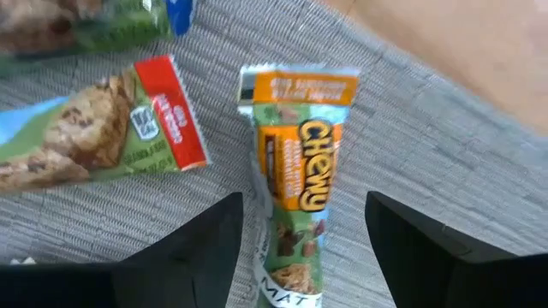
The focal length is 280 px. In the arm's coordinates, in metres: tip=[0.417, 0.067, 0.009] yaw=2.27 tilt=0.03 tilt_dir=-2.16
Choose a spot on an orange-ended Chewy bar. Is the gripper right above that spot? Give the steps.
Orange-ended Chewy bar: pixel (301, 162)
Going straight down, the gripper lands at: (303, 202)
Offset right in the picture ≈ -0.002 m
Offset up in the picture ≈ 0.018 m
Picture right, in the arm's axes = (cos(yaw), sin(yaw)) = (cos(2.27), sin(2.27)) = (-0.644, 0.765)
Picture up, in the arm's axes = (-sin(yaw), cos(yaw)) = (-0.765, -0.644)
Move = offset right × picture right + offset up × picture up = -0.002 × (-0.644, 0.765) + 0.018 × (-0.765, -0.644) = (-0.012, -0.013) m
New position = tip + move = (0.417, 0.067) + (-0.012, -0.013) = (0.405, 0.054) m
Distance to move = √((-0.012)² + (-0.013)²) = 0.018 m
Lined up (within 0.02 m)? 0.018 < 0.02, so yes
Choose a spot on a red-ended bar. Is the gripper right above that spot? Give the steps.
Red-ended bar: pixel (104, 138)
Going straight down, the gripper lands at: (303, 202)
Offset right in the picture ≈ -0.068 m
Offset up in the picture ≈ 0.027 m
Picture right, in the arm's axes = (cos(yaw), sin(yaw)) = (cos(2.27), sin(2.27)) = (-0.644, 0.765)
Picture up, in the arm's axes = (-sin(yaw), cos(yaw)) = (-0.765, -0.644)
Move = offset right × picture right + offset up × picture up = -0.068 × (-0.644, 0.765) + 0.027 × (-0.765, -0.644) = (0.023, -0.069) m
New position = tip + move = (0.417, 0.067) + (0.023, -0.069) = (0.440, -0.002) m
Distance to move = √(0.023² + (-0.069)²) = 0.073 m
Lined up (within 0.02 m)? 0.073 ≥ 0.02, so no
